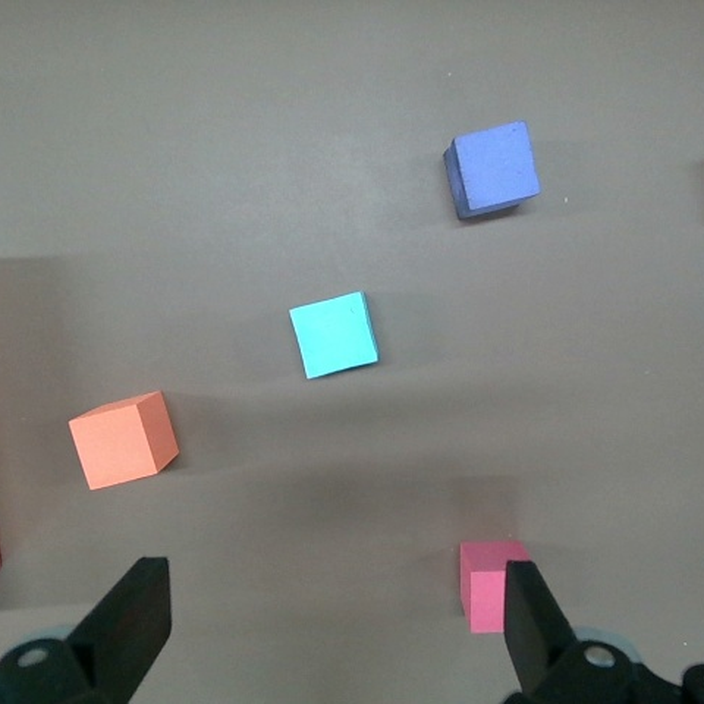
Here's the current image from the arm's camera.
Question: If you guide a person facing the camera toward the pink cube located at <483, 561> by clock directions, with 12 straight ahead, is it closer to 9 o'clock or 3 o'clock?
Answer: 9 o'clock.

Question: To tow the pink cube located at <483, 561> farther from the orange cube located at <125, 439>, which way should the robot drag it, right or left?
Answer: Right.

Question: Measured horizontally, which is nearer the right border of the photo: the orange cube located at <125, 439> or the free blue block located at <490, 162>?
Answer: The free blue block.

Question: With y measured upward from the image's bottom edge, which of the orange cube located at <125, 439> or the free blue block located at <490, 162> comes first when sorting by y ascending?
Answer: The orange cube.

